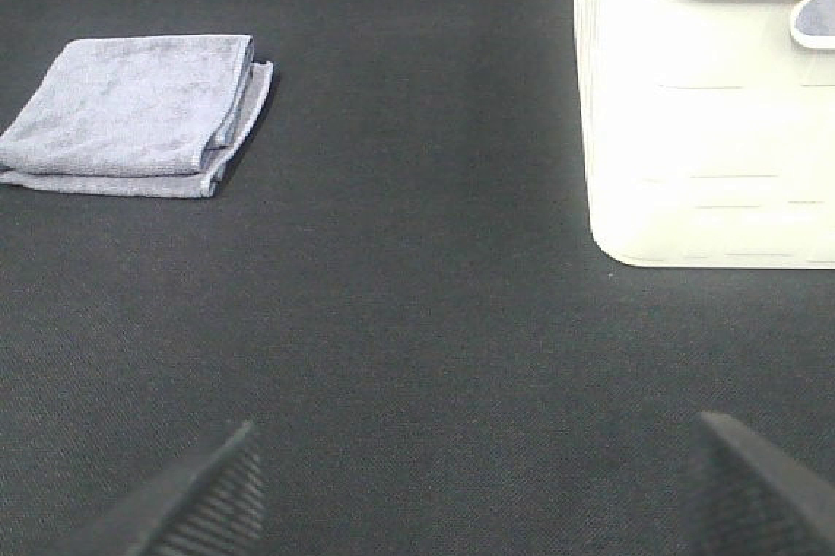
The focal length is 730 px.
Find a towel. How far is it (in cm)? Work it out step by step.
Location: (139, 110)
Endpoints: (18, 116), (256, 116)
Apparent size = 256 - 18 = 238 px
Real size ≈ 17.3 cm
Depth = focal length × real size / apparent size = 730 × 17.3 / 238 = 53.1 cm
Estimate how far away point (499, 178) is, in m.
0.517
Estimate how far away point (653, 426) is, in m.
0.392
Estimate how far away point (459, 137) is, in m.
0.547
